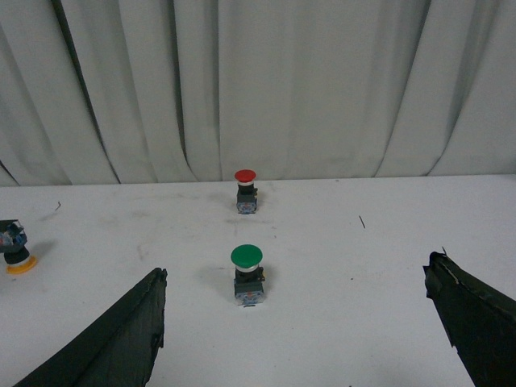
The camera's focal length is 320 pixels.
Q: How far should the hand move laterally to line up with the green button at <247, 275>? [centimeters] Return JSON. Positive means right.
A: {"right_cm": -2.1}
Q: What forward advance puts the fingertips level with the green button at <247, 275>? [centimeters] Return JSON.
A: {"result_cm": 20.9}
